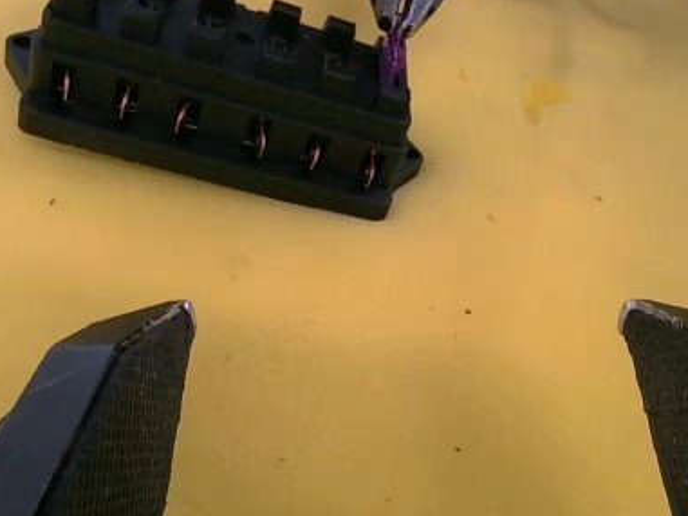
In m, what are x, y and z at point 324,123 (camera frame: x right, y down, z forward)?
(-0.005, -0.032, 0.173)

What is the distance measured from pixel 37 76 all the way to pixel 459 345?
117 millimetres

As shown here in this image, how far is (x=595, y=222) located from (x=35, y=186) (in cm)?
14.9

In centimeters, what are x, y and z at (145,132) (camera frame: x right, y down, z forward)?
(-4.8, -3.0, 17.1)

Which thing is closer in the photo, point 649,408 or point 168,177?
point 649,408

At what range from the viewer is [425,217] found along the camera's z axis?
190mm

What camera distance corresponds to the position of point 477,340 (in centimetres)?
17.0

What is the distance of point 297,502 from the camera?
135mm

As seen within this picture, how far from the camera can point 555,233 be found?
0.198m

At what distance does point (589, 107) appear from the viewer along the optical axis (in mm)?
238

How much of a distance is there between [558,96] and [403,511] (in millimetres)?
154

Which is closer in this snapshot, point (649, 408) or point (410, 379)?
point (649, 408)

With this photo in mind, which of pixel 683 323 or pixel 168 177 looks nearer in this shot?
pixel 683 323

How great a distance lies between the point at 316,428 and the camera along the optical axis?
5.74 inches

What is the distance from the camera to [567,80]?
24.4 centimetres

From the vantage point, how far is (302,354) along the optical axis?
15.6 centimetres

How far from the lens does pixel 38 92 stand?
167mm

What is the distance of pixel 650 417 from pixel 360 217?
0.327 feet

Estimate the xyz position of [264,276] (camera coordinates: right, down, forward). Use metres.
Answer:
(-0.019, 0.004, 0.166)

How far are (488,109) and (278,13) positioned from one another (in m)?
0.081

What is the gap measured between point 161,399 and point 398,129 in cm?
10.4
